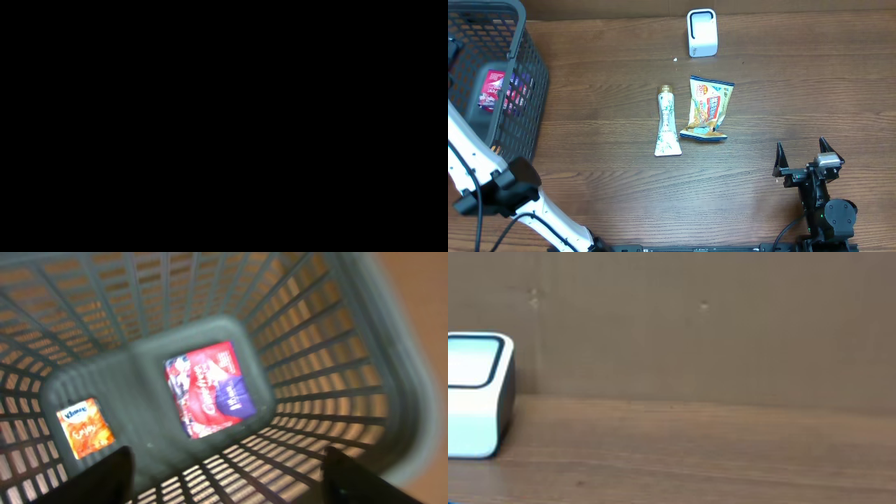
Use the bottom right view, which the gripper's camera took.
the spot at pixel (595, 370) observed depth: 64.2 centimeters
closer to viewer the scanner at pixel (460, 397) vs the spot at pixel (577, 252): The scanner at pixel (460, 397)
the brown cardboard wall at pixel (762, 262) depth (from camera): 59.3 centimeters
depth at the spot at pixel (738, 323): 61.7 centimeters
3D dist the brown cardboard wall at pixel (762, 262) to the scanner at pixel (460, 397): 34.4 centimeters
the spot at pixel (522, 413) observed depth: 59.1 centimeters
